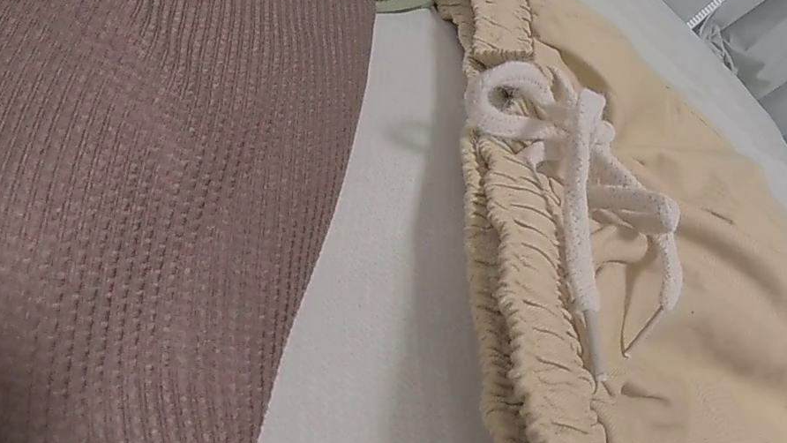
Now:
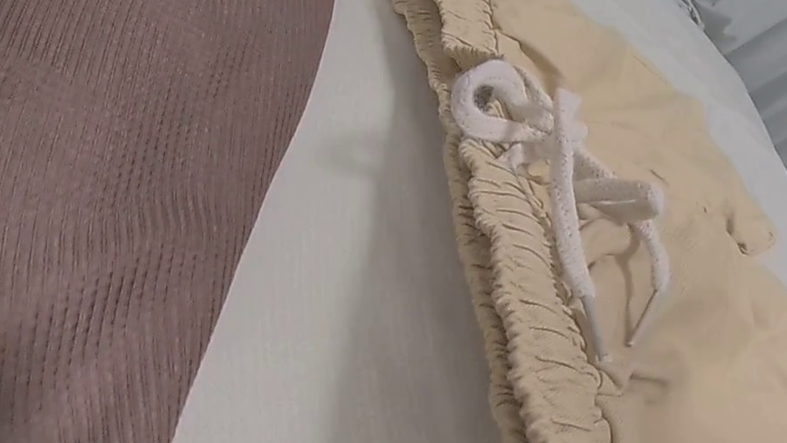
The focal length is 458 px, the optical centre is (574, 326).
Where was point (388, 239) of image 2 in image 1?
[447, 382]
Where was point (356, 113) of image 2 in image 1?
[398, 205]
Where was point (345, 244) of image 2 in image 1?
[392, 397]
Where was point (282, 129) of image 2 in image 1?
[302, 241]
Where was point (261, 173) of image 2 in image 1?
[273, 313]
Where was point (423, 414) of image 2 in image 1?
out of view
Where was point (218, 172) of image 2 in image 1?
[207, 328]
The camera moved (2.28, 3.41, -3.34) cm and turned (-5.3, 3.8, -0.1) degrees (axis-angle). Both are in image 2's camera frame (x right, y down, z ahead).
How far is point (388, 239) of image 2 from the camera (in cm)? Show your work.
Same point in image 1: (447, 382)
Lens distortion: too large to triangulate
Depth by eye: about 15.1 cm
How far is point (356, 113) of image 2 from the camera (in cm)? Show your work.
Same point in image 1: (398, 205)
Lens distortion: too large to triangulate
Depth by eye: about 15.9 cm
